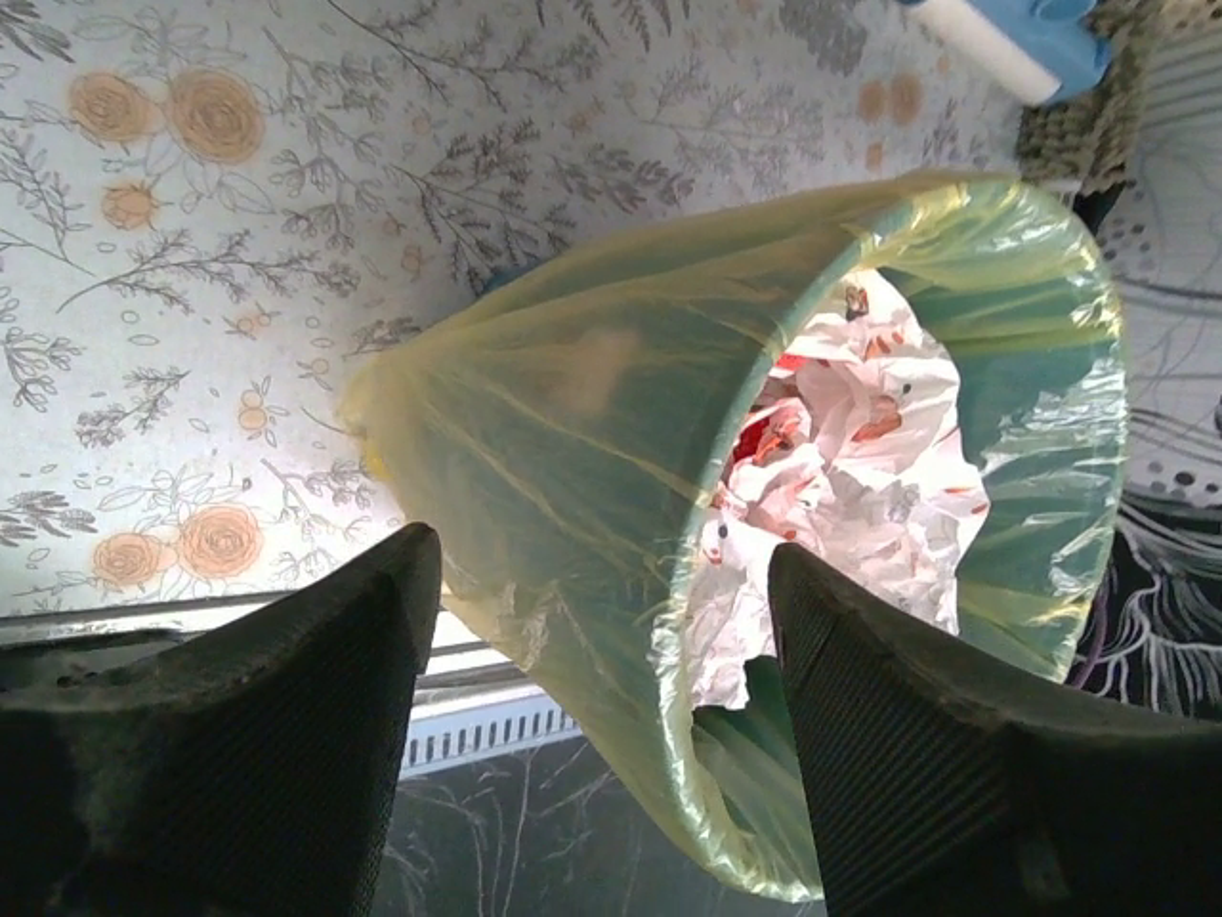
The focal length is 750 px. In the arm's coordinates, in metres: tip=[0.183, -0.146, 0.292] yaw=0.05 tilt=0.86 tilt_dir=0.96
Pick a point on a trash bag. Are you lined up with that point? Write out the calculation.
Trash bag: at (558, 421)
Where the gripper would land if lowered straight down: (283, 377)
Gap right in the picture ≈ 0.031 m
Gap up in the picture ≈ 0.011 m, after correcting for the viewing angle (in raw pixels, the point is below the landing spot)
Picture right, in the arm's axes = (cos(yaw), sin(yaw)) = (cos(0.05), sin(0.05)) = (0.999, 0.050)
Picture up, in the arm's axes = (-sin(yaw), cos(yaw)) = (-0.050, 0.999)
Move = gap right × picture right + gap up × picture up = 0.031 × (0.999, 0.050) + 0.011 × (-0.050, 0.999) = (0.030, 0.013) m
Goal = tip + move = (0.183, -0.146) + (0.030, 0.013) = (0.213, -0.133) m
Length of the move = √(0.030² + 0.013²) = 0.033 m
Lined up (within 0.02 m)? 0.033 ≥ 0.02, so no
